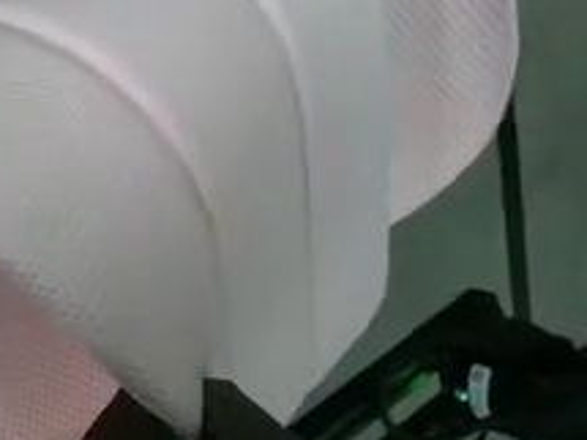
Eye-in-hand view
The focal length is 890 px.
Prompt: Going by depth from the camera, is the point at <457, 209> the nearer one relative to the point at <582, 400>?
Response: no

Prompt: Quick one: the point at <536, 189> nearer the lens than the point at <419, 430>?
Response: no

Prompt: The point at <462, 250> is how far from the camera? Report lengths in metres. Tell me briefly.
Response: Estimated at 2.00 metres.

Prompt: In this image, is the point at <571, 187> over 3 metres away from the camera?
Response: no

